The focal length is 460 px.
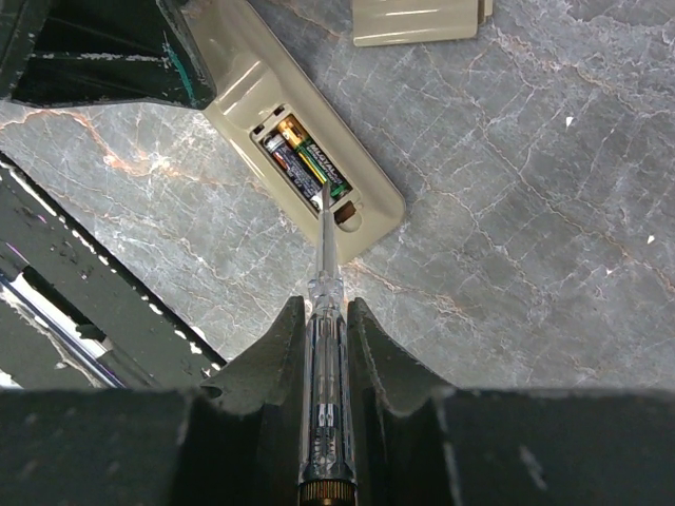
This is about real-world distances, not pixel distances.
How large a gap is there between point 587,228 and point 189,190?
206mm

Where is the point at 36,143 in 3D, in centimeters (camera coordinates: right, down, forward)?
(-16.6, -6.0, 24.8)

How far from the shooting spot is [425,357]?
0.842 feet

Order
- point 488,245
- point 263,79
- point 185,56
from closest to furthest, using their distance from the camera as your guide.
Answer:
point 185,56 → point 263,79 → point 488,245

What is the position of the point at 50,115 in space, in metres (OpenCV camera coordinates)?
(-0.155, -0.074, 0.243)

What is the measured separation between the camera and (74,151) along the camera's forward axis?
0.810ft

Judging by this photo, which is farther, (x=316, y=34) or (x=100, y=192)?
(x=100, y=192)

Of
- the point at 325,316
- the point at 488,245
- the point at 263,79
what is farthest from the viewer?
the point at 488,245

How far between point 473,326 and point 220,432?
8.76 inches

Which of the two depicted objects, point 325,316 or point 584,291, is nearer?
point 325,316

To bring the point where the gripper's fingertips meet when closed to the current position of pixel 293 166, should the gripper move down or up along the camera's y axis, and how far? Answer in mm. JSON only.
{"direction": "up", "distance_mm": 58}

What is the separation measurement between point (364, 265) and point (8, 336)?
0.231 m

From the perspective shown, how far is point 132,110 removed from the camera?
0.237 meters

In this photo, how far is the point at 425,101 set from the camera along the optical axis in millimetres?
218

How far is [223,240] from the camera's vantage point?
0.251m

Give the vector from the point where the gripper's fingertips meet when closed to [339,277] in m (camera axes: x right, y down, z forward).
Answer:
(0.004, -0.009, 0.007)

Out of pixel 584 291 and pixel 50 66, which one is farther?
pixel 584 291

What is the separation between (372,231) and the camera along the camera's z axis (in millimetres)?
219

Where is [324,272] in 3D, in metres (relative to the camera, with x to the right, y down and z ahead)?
(-0.004, 0.007, 0.154)

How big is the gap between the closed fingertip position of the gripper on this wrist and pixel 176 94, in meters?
0.107

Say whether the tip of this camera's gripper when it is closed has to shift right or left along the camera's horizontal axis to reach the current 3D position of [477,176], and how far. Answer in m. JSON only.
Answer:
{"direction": "right", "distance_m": 0.072}

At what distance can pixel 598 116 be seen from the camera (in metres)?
0.211

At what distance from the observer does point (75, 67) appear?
154 mm

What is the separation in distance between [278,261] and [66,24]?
14.4 centimetres

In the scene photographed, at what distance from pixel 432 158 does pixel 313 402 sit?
0.156 m

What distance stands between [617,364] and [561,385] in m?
0.031

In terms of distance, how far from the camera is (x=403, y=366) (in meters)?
0.090
